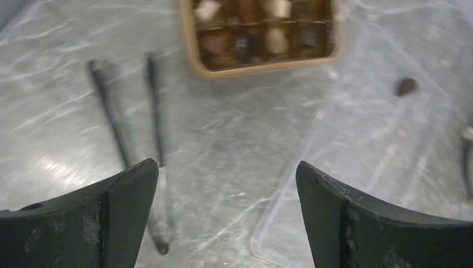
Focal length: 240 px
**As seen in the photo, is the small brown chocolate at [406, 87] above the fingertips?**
yes

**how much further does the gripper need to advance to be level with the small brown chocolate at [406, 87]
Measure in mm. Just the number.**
231

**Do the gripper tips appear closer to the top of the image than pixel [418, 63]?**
no

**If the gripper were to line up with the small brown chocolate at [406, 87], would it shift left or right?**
right

